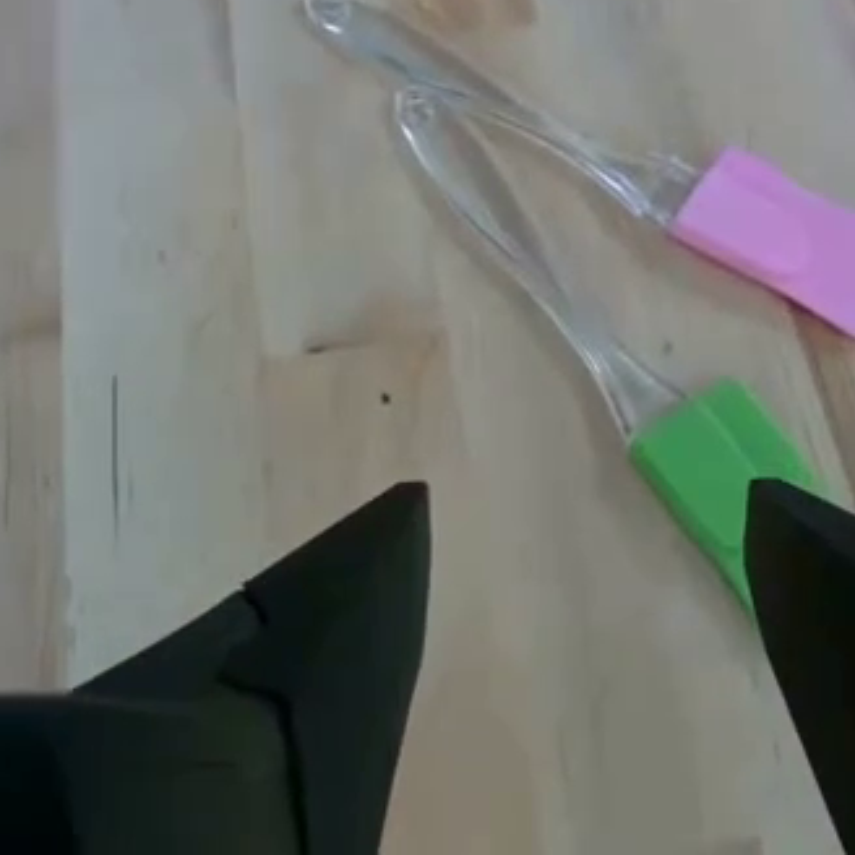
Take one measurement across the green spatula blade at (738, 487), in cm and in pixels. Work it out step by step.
True span ≈ 3.3 cm
Edges: (683, 529), (794, 446)
Span in pixels = √((794 − 683)² + (529 − 446)²) = 139 px
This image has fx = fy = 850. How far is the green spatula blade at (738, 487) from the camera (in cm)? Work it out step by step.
Depth = focal length × true span / span in pixels = 850 × 3.3 / 139 = 20.2 cm
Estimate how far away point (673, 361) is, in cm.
21.2
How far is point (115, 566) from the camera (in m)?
0.184
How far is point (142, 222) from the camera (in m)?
0.215
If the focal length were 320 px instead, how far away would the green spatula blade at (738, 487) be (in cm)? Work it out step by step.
Depth = focal length × true span / span in pixels = 320 × 3.3 / 139 = 7.6 cm
